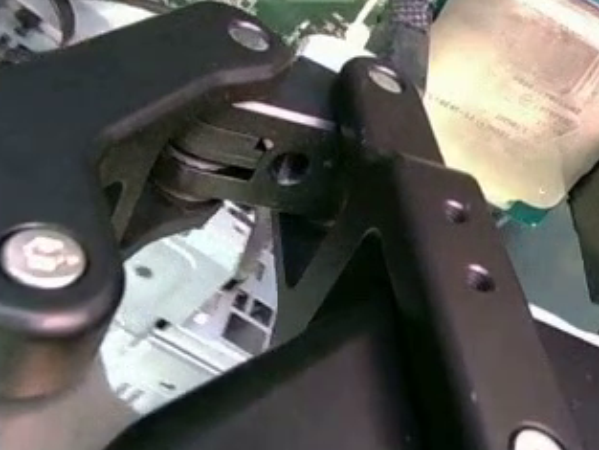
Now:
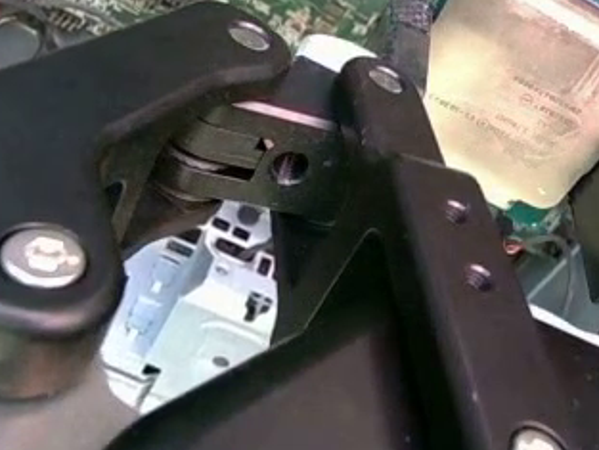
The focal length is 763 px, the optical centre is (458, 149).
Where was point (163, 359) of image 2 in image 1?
hidden
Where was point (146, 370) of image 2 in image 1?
hidden
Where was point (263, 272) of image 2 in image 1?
hidden
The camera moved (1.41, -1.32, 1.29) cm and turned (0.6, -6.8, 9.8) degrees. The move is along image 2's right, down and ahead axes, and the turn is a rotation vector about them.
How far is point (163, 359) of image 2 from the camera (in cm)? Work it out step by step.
Match in image 1: hidden, so can't triangulate
Depth by eye ~ 27.5 cm
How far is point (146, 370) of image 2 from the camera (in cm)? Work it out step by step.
Match in image 1: hidden, so can't triangulate
Depth by eye ~ 28.5 cm
